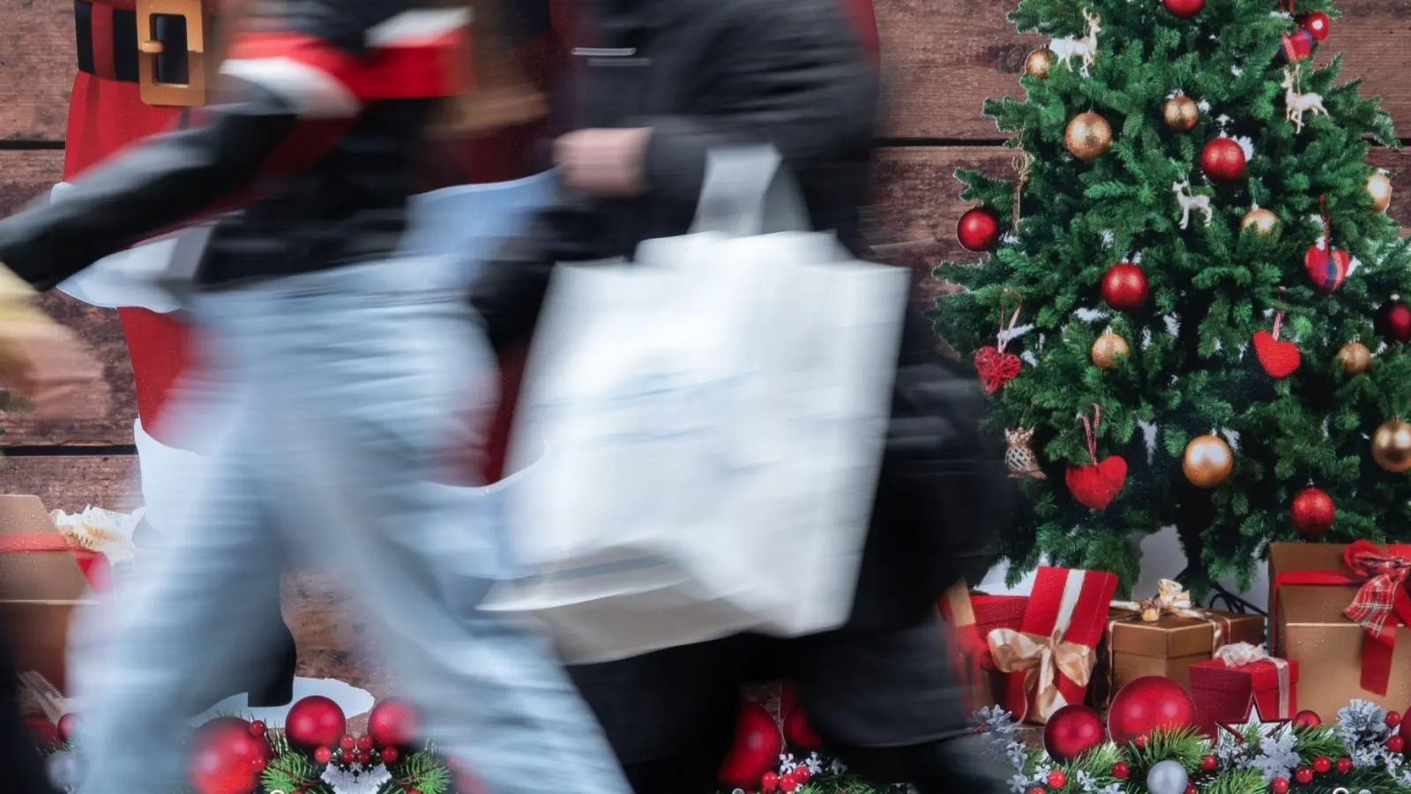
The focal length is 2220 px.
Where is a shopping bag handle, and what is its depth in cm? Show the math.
Pixel: (748, 194)
Endpoints: (702, 185), (806, 211)
Size in pixels = √((806 - 702)² + (211 - 185)²) = 107 px
Actual size ≈ 13.0 cm
Distance = focal length × actual size / size in pixels = 2220 × 13.0 / 107 = 269.7 cm
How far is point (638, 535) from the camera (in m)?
2.63
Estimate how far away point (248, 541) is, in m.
2.72
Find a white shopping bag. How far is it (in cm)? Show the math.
Pixel: (703, 429)
Endpoints: (601, 657), (796, 195)
Size in pixels = √((796 - 601)² + (657 - 195)²) = 501 px
Actual size ≈ 59.8 cm
Distance = focal length × actual size / size in pixels = 2220 × 59.8 / 501 = 265.0 cm
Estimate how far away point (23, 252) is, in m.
2.74
